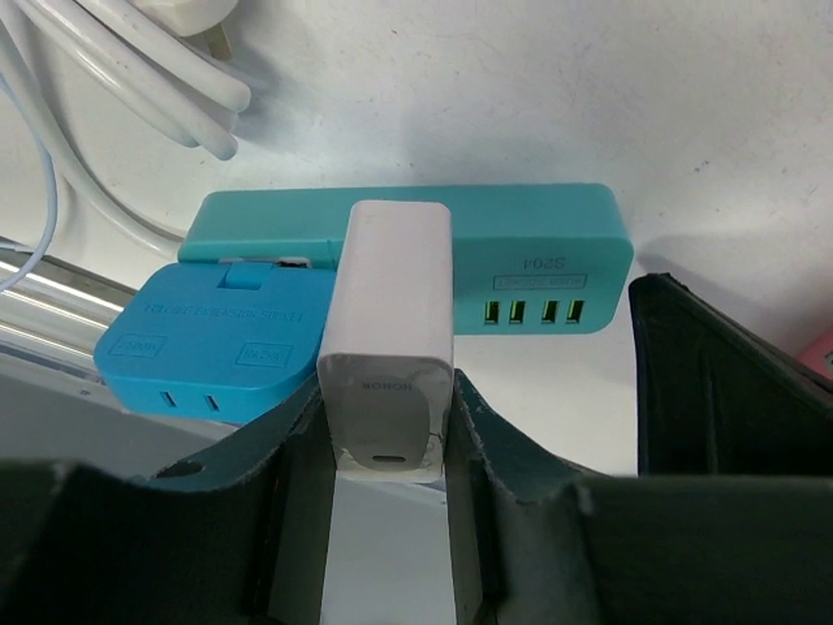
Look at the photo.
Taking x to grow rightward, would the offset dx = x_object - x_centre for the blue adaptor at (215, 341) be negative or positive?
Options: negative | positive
negative
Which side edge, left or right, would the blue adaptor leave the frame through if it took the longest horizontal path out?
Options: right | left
right
